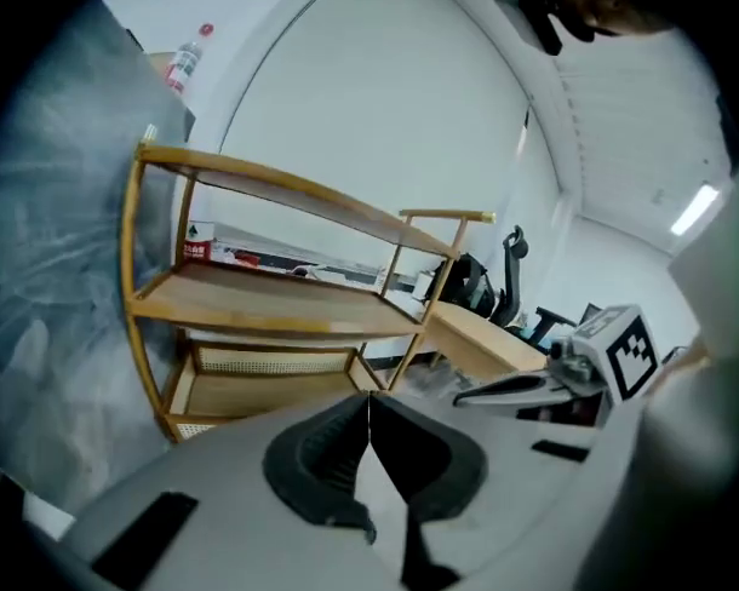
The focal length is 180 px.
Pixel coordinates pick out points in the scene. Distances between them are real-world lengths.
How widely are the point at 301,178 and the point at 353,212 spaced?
10.1 centimetres

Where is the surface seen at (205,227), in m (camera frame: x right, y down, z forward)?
(-0.451, -0.190, 0.382)

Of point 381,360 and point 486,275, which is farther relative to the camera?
point 486,275

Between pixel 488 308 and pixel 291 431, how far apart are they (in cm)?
139.9

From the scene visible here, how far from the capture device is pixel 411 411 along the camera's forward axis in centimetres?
7.8

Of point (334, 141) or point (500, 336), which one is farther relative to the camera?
point (500, 336)

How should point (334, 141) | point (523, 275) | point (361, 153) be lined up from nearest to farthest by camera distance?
1. point (334, 141)
2. point (361, 153)
3. point (523, 275)

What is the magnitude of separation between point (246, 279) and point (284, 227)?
0.268m

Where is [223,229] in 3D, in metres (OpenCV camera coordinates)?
(-0.479, -0.219, 0.484)

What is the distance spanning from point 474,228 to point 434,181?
55.7 centimetres

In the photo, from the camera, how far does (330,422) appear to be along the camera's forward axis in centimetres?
6.9

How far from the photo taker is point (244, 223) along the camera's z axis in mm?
518

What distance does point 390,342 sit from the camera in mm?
897

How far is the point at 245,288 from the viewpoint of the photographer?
0.384 metres

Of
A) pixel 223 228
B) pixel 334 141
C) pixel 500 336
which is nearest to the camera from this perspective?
pixel 223 228

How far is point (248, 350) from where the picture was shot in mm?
546

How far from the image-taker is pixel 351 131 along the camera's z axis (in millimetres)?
561

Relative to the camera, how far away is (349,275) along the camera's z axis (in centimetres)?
89.4

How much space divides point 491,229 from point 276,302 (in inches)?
64.38

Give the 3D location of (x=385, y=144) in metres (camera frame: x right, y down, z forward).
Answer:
(0.072, -0.646, 0.649)

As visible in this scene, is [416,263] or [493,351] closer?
[493,351]

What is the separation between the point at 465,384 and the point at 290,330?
1251 mm

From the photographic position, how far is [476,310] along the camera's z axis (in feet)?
3.915
